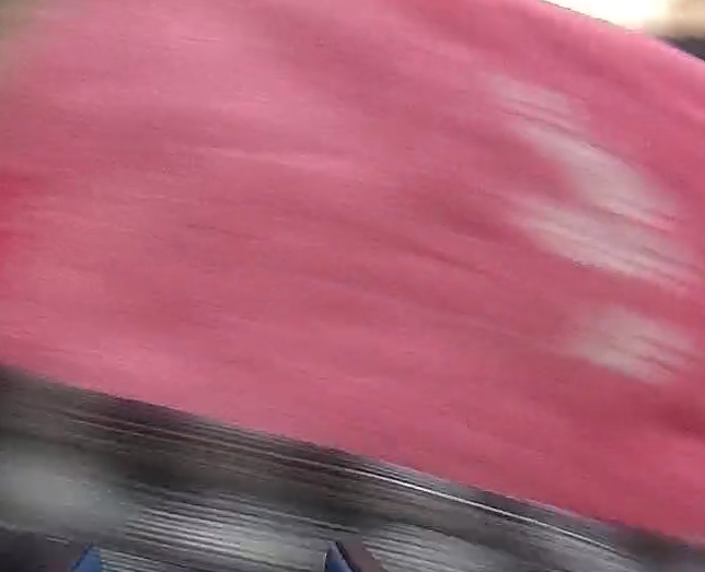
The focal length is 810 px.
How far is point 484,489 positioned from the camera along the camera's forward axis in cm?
28.2

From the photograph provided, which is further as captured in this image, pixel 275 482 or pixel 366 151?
pixel 366 151

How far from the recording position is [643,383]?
1.085 feet

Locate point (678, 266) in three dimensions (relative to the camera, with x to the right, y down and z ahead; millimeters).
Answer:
(158, -12, 373)

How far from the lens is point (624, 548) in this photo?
0.907 feet

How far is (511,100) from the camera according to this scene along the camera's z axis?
1.381 feet

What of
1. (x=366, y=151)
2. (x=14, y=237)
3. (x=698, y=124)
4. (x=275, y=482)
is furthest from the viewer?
(x=698, y=124)

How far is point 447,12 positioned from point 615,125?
11.7 cm

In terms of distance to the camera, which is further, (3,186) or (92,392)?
(3,186)

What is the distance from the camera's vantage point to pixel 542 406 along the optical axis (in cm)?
31.6

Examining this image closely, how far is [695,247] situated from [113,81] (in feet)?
0.97

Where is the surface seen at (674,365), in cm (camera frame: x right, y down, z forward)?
(14.3, 3.2, 33.8)

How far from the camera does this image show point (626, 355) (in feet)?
1.11

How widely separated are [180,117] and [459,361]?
171 mm

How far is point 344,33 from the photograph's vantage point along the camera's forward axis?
1.407 ft

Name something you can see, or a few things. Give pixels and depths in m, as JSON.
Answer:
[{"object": "pink bedspread", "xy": [333, 229], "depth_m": 0.348}]

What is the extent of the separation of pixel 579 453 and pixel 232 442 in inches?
5.31

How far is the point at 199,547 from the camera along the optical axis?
24.9 cm
